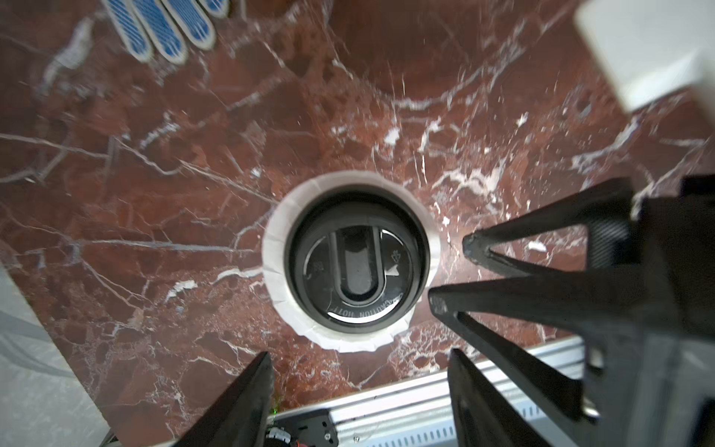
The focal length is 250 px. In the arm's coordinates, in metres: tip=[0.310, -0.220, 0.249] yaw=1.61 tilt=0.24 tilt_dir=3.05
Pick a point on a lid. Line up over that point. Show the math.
Lid: at (354, 266)
Where the gripper would land: (353, 296)
Error right in the picture ≈ 0.001 m
Error up in the picture ≈ 0.017 m
Picture right, in the arm's axes = (cos(yaw), sin(yaw)) = (cos(1.61), sin(1.61)) = (-0.039, 0.999)
Picture up, in the arm's axes = (-sin(yaw), cos(yaw)) = (-0.999, -0.039)
Move = error right × picture right + error up × picture up = 0.001 × (-0.039, 0.999) + 0.017 × (-0.999, -0.039) = (-0.017, 0.000) m
Target = tip + move = (0.310, -0.220) + (-0.017, 0.000) = (0.293, -0.220) m
Distance to move = √((-0.017)² + 0.000²) = 0.017 m
Lined up to begin with (within 0.02 m)? 0.017 < 0.02, so yes
